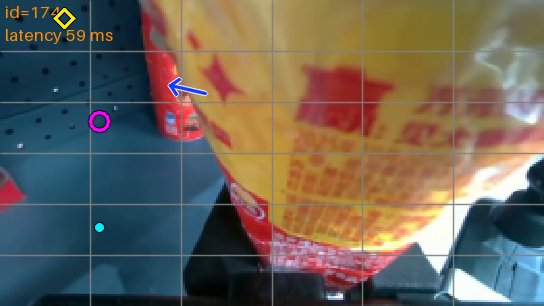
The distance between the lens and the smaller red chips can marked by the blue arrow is 11.2 in.
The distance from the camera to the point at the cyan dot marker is 10.5 in.
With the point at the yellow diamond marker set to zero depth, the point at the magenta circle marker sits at 3.7 in.
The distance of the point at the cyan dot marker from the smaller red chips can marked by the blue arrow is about 6.2 in.
